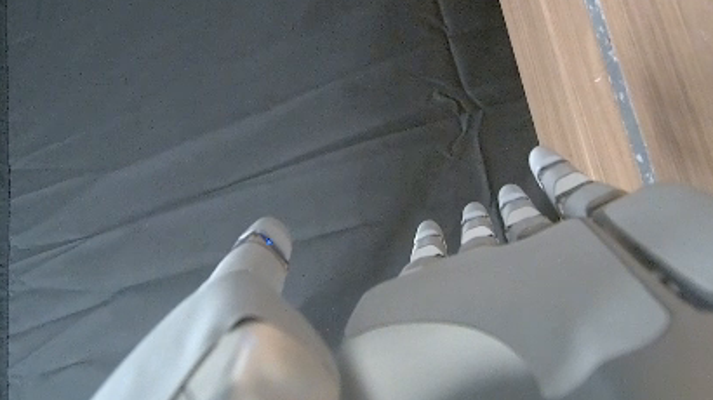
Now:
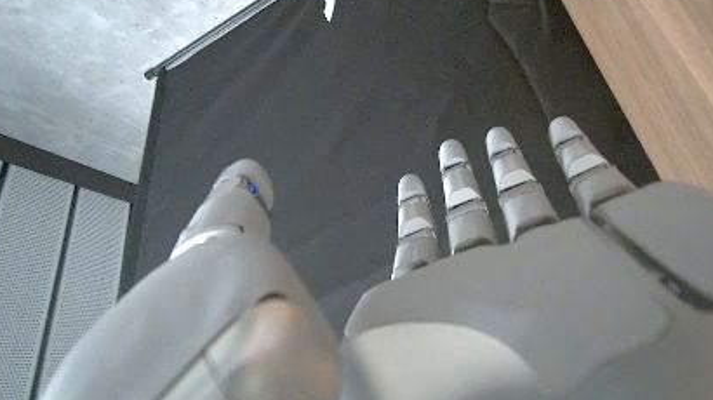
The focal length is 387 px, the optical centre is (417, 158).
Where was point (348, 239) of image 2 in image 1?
[240, 78]
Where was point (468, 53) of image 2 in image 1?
out of view
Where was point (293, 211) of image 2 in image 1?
[182, 49]
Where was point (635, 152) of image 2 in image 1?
[497, 16]
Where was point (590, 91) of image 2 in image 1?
out of view
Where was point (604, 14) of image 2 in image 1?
out of view
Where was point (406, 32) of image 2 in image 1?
out of view
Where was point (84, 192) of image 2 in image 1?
out of view
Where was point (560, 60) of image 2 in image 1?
out of view
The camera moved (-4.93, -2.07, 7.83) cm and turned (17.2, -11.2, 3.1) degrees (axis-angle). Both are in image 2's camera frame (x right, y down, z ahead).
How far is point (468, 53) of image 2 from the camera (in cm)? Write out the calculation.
Same point in image 1: out of view, so can't triangulate
Depth by eye ≈ 61.6 cm
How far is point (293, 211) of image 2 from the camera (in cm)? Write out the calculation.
Same point in image 1: (182, 49)
Lens distortion: small, but non-square pixels can throw off triangulation
Depth by eye ≈ 61.6 cm
